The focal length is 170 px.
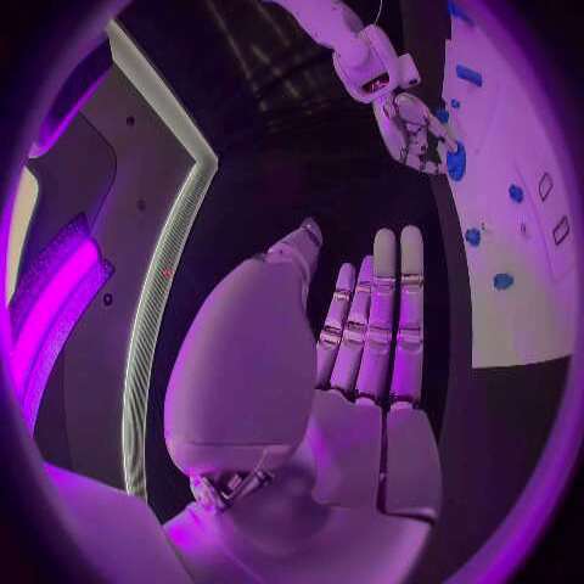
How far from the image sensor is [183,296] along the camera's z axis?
96.3 centimetres

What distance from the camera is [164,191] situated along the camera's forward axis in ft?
3.409

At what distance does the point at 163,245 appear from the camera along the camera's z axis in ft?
3.362

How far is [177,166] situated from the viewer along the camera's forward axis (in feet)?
3.586

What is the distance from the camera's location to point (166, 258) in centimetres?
103.9

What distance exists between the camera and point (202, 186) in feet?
4.098

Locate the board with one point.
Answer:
(511, 243)

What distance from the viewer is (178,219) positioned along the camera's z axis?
1.113 metres

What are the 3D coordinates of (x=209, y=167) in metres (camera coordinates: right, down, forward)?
(-0.816, -0.964, 1.289)

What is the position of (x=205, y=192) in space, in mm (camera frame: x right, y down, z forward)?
(-812, -722, 1261)

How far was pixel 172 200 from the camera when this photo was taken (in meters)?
1.102
